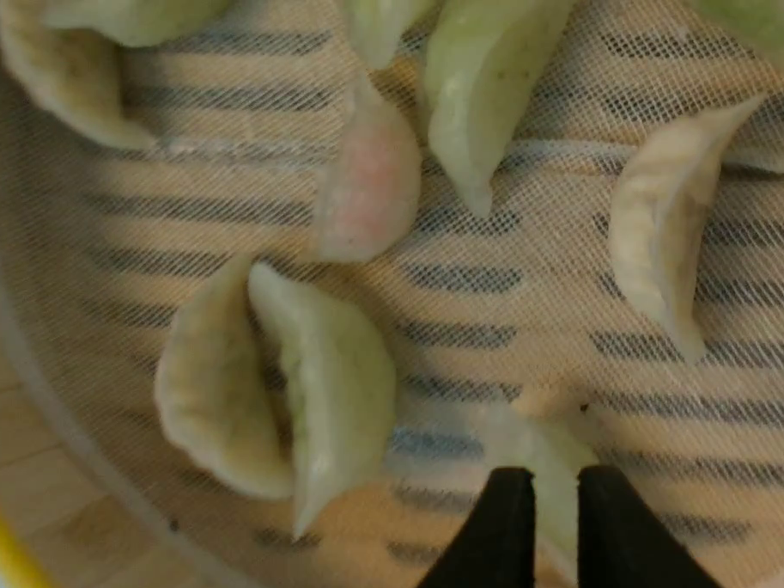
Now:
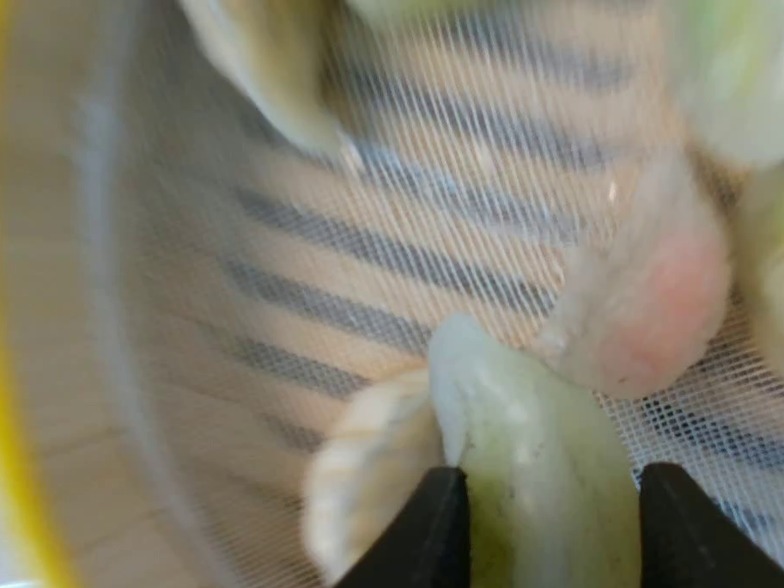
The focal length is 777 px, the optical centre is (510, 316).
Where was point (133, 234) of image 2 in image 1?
[15, 242]
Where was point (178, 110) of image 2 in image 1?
[31, 147]
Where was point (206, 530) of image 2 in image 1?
[103, 451]
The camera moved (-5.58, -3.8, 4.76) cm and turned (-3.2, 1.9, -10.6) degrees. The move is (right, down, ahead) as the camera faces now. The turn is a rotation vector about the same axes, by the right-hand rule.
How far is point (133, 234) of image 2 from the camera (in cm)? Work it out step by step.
Same point in image 1: (15, 242)
Lens distortion: small
Corrected for the turn = (15, 242) rotated by (3.2, -1.9, 10.6) degrees = (0, 101)
Shift in x = 0 - 133 = -133 px
Pixels from centre = 0 - 510 = -510 px
Depth = (focal length × move right - pixels from centre × move ahead) / shift = (777 × (-5.58) - (-510) × 4.76) / (-133) = (-4335.66 - (-2427.6)) / (-133) = -1908.06 / (-133) = 14.3 cm
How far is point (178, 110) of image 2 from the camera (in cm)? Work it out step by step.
Same point in image 1: (31, 147)
Lens distortion: small
Corrected for the turn = (31, 147) rotated by (3.2, -1.9, 10.6) degrees = (31, 6)
Shift in x = 31 - 178 = -147 px
Pixels from centre = 31 - 510 = -479 px
Depth = (focal length × move right - pixels from centre × move ahead) / shift = (777 × (-5.58) - (-479) × 4.76) / (-147) = (-4335.66 - (-2280.04)) / (-147) = -2055.62 / (-147) = 14.0 cm
